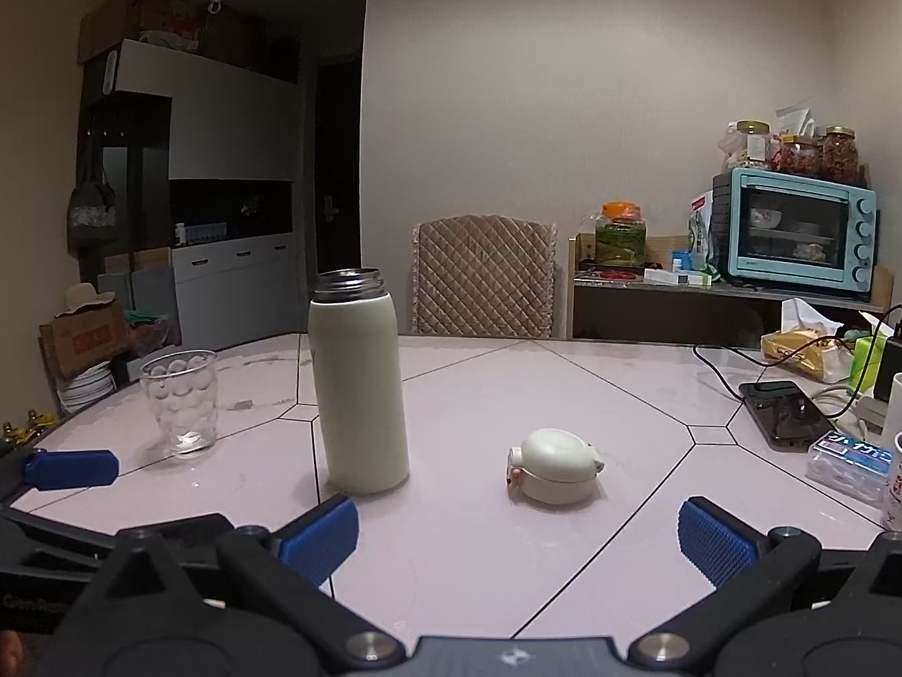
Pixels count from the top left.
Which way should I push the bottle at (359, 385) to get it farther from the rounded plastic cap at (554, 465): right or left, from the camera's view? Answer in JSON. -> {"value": "left"}
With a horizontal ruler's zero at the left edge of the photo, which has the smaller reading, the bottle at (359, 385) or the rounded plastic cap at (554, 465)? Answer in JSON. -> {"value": "the bottle"}
